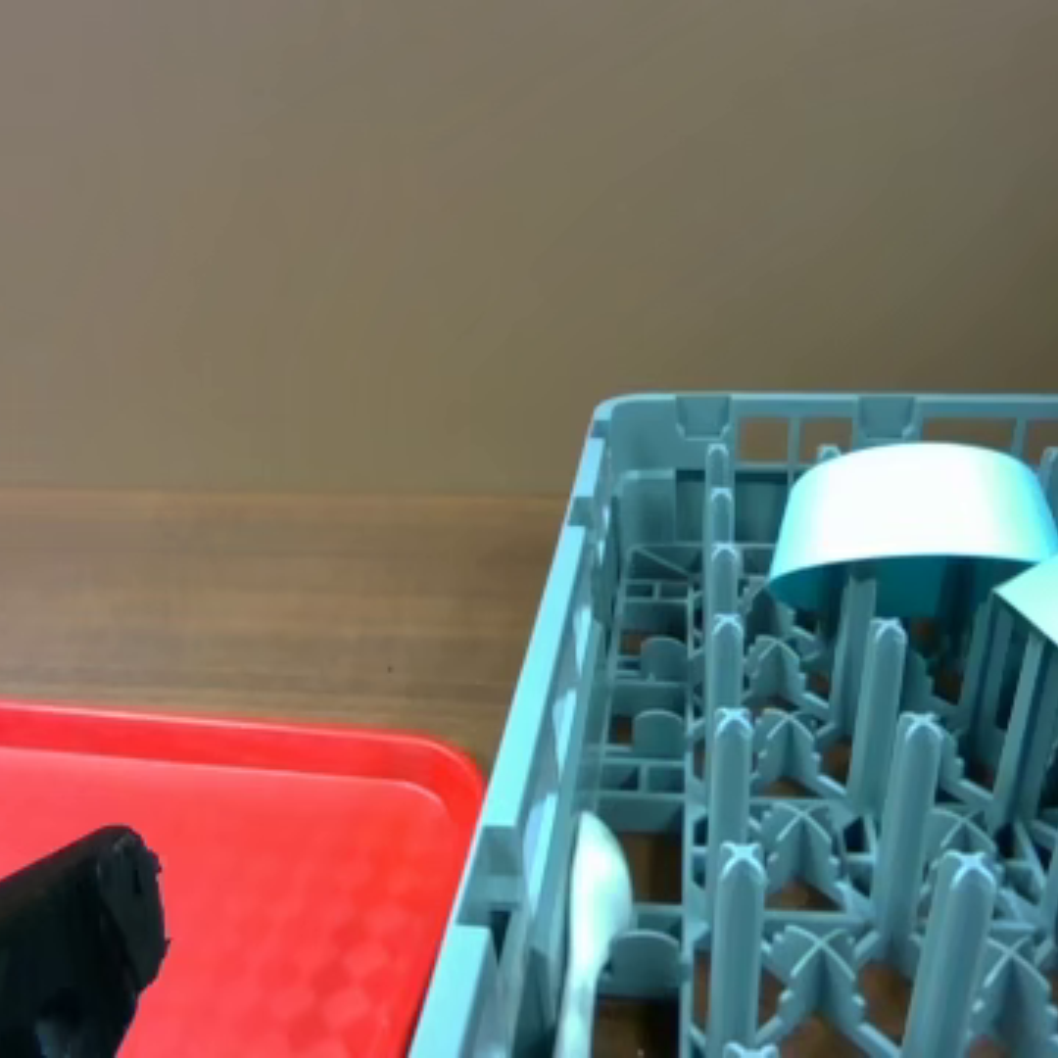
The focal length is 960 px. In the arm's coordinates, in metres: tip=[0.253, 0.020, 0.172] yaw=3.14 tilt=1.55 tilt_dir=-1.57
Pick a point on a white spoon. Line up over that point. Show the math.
White spoon: at (592, 912)
Where the gripper would land: below the image
Offset right in the image ≈ -0.008 m
Offset up in the image ≈ 0.127 m
Image right, in the arm's axes = (cos(yaw), sin(yaw)) = (cos(3.14), sin(3.14)) = (-1.000, 0.002)
Image up, in the arm's axes = (-sin(yaw), cos(yaw)) = (-0.002, -1.000)
Move = offset right × image right + offset up × image up = -0.008 × (-1.000, 0.002) + 0.127 × (-0.002, -1.000) = (0.008, -0.127) m
New position = tip + move = (0.253, 0.020) + (0.008, -0.127) = (0.261, -0.107) m
Distance to move = √(0.008² + (-0.127)²) = 0.127 m
Lined up before moving (within 0.02 m)? 0.127 ≥ 0.02, so no
